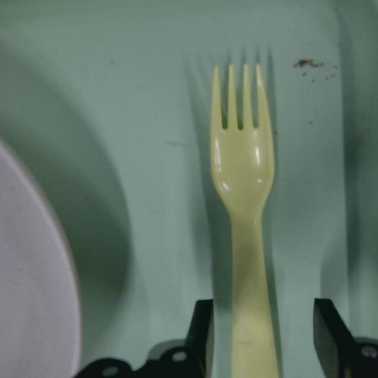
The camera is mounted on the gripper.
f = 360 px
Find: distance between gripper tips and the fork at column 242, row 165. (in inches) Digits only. 2.8
